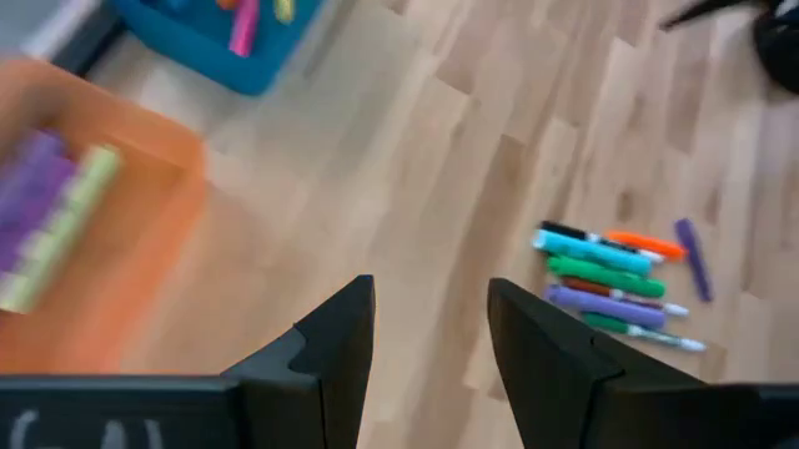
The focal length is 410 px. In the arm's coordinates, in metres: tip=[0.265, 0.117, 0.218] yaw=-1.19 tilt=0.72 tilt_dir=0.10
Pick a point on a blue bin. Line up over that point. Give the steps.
Blue bin: at (187, 33)
Where the gripper would land: (349, 343)
Error right in the image ≈ -0.126 m
Error up in the image ≈ 0.193 m
Image right, in the arm's axes = (cos(yaw), sin(yaw)) = (cos(-1.19), sin(-1.19)) = (0.372, -0.928)
Image up, in the arm's axes = (-sin(yaw), cos(yaw)) = (0.928, 0.372)
Move = error right × image right + error up × image up = -0.126 × (0.372, -0.928) + 0.193 × (0.928, 0.372) = (0.132, 0.189) m
Goal = tip + move = (0.265, 0.117) + (0.132, 0.189) = (0.397, 0.306) m
Length of the move = √(0.132² + 0.189²) = 0.231 m
Lined up already (within 0.02 m)? 0.231 ≥ 0.02, so no
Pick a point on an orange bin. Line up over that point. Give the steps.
Orange bin: at (68, 338)
Where the gripper would land: (349, 343)
Error right in the image ≈ -0.185 m
Error up in the image ≈ 0.000 m
Image right, in the arm's axes = (cos(yaw), sin(yaw)) = (cos(-1.19), sin(-1.19)) = (0.372, -0.928)
Image up, in the arm's axes = (-sin(yaw), cos(yaw)) = (0.928, 0.372)
Move = error right × image right + error up × image up = -0.185 × (0.372, -0.928) + 0.000 × (0.928, 0.372) = (-0.069, 0.172) m
Goal = tip + move = (0.265, 0.117) + (-0.069, 0.172) = (0.196, 0.289) m
Length of the move = √((-0.069)² + 0.172²) = 0.185 m
Lined up already (within 0.02 m)? 0.185 ≥ 0.02, so no
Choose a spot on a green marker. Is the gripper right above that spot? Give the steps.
Green marker: at (564, 266)
Where the gripper would land: (349, 343)
Error right in the image ≈ 0.187 m
Error up in the image ≈ 0.067 m
Image right, in the arm's axes = (cos(yaw), sin(yaw)) = (cos(-1.19), sin(-1.19)) = (0.372, -0.928)
Image up, in the arm's axes = (-sin(yaw), cos(yaw)) = (0.928, 0.372)
Move = error right × image right + error up × image up = 0.187 × (0.372, -0.928) + 0.067 × (0.928, 0.372) = (0.132, -0.149) m
Goal = tip + move = (0.265, 0.117) + (0.132, -0.149) = (0.397, -0.032) m
Length of the move = √(0.132² + (-0.149)²) = 0.199 m
Lined up (within 0.02 m)? 0.199 ≥ 0.02, so no
